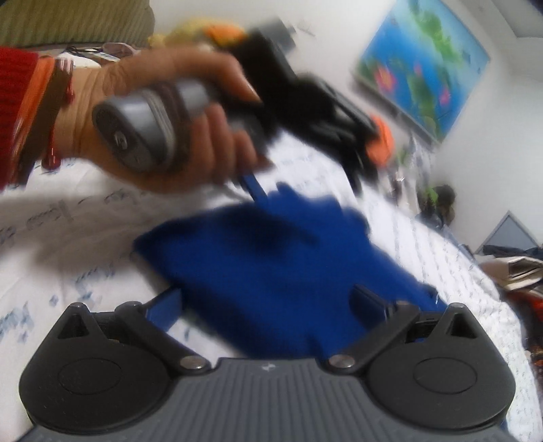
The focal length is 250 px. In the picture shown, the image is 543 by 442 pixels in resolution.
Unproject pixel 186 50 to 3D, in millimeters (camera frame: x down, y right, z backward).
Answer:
(-113, -53, -127)

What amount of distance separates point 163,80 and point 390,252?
377 mm

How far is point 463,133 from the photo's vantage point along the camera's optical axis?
6.839ft

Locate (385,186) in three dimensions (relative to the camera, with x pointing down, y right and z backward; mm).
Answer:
(-140, 388, -783)

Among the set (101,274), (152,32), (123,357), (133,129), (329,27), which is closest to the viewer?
(123,357)

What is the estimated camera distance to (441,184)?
7.973 ft

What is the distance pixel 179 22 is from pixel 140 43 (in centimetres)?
49.8

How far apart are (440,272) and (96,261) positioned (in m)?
0.563

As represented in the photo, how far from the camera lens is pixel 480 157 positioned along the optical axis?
2.082m

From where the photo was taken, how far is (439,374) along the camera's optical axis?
4.3cm

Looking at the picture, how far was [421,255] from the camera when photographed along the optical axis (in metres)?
0.449

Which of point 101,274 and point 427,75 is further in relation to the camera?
point 427,75

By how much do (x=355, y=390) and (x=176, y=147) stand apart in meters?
0.130

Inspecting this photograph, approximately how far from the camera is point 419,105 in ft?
6.459

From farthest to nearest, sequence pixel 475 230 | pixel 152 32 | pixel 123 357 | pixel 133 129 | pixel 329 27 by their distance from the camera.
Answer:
1. pixel 475 230
2. pixel 329 27
3. pixel 152 32
4. pixel 133 129
5. pixel 123 357

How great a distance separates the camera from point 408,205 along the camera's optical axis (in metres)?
0.790

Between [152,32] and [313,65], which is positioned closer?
[152,32]

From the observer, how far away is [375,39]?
165.5cm

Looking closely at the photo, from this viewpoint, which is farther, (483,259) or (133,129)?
(483,259)

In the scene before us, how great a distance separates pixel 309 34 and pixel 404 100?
1081mm

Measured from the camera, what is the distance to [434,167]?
2329 mm

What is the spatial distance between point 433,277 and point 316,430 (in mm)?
466

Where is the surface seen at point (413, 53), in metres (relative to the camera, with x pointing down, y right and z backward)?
(-1.652, 1.361, -1.685)
